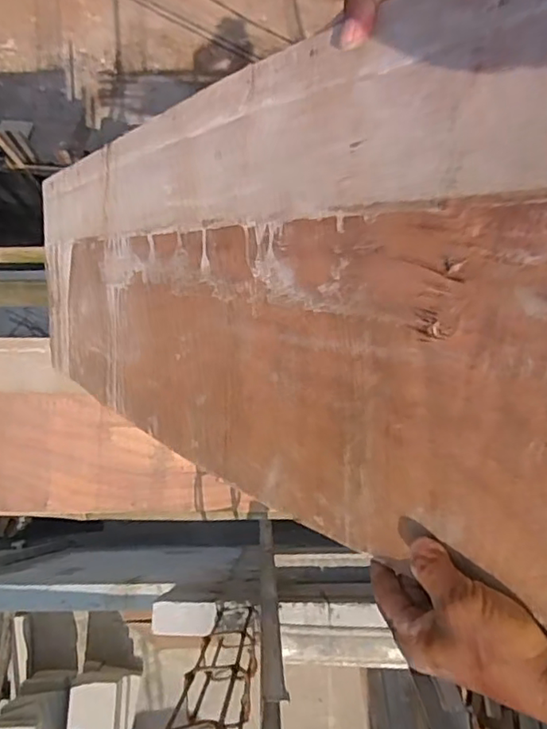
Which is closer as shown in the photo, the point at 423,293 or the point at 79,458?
the point at 423,293

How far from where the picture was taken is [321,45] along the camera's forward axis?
1.370ft

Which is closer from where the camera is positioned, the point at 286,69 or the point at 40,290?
the point at 286,69

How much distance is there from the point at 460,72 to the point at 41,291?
1.274m

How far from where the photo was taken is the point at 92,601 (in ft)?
6.135

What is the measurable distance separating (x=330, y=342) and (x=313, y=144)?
14.8 cm

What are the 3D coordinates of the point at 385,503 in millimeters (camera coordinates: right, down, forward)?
(80, 101, 427)

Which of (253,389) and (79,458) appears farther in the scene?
(79,458)

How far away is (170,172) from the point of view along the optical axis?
64.1cm

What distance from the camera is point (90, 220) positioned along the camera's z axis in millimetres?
924

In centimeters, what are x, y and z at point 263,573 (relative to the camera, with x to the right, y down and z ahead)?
(-2.6, 50.5, 141.6)

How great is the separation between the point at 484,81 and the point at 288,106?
6.98 inches

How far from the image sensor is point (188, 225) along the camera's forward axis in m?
0.614

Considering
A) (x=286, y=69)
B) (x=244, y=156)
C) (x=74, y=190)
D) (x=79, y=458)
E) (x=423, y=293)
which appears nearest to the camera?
(x=423, y=293)

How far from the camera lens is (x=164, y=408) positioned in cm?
70.9

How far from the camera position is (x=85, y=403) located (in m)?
1.323

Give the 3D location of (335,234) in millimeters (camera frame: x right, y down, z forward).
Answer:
(44, -94, 427)

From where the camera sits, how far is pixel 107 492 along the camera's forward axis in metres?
1.263

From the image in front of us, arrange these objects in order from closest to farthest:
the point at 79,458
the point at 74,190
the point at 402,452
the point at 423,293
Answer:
the point at 423,293 → the point at 402,452 → the point at 74,190 → the point at 79,458

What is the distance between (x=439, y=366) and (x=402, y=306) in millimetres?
46

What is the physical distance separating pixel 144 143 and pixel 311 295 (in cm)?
36.8

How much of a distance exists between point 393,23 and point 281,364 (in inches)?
10.25

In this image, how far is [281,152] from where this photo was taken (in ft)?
1.551
